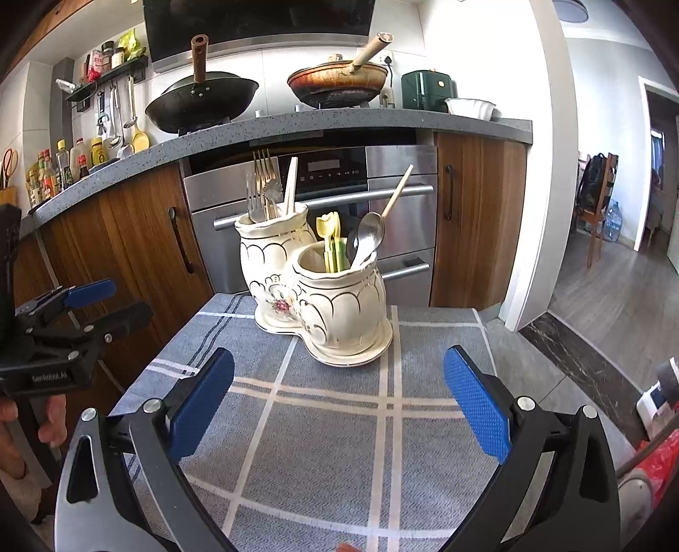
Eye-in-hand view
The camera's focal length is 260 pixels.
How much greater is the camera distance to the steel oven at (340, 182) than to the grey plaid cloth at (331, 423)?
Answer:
32.7cm.
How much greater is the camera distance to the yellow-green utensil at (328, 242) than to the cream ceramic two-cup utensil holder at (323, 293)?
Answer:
4.7cm.
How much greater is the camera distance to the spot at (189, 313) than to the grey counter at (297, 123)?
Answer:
13.1cm.
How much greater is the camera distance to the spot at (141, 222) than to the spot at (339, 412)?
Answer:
20.8cm.
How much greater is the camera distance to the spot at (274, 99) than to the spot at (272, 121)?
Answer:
43.2cm.
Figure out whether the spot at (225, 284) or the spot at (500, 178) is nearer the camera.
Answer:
The spot at (225, 284).
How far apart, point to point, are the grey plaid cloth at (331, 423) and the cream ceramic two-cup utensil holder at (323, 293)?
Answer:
12.0cm.
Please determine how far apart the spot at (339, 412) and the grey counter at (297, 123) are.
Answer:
47.0cm.
